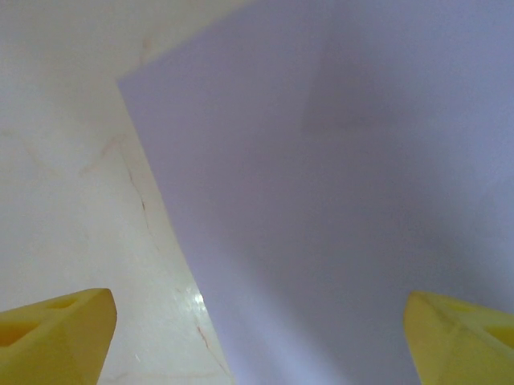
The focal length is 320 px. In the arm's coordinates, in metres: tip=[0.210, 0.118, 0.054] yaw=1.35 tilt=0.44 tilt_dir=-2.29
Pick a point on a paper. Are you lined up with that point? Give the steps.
Paper: at (327, 140)
Where the gripper would land: (297, 249)
Gap right in the image ≈ 0.009 m
Gap up in the image ≈ 0.045 m
Image right, in the arm's axes = (cos(yaw), sin(yaw)) = (cos(1.35), sin(1.35)) = (0.219, 0.976)
Image up, in the arm's axes = (-sin(yaw), cos(yaw)) = (-0.976, 0.219)
Move = gap right × image right + gap up × image up = 0.009 × (0.219, 0.976) + 0.045 × (-0.976, 0.219) = (-0.042, 0.019) m
Goal = tip + move = (0.210, 0.118) + (-0.042, 0.019) = (0.168, 0.137) m
Distance to move = √((-0.042)² + 0.019²) = 0.046 m
Lined up (within 0.02 m)? 0.046 ≥ 0.02, so no
